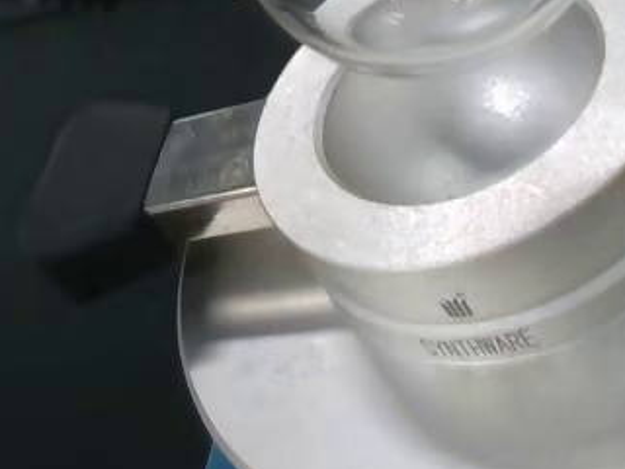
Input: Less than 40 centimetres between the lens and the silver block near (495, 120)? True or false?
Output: true
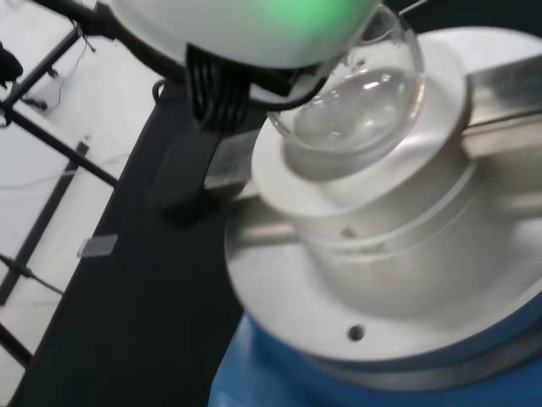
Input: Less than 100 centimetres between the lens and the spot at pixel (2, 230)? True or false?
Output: false
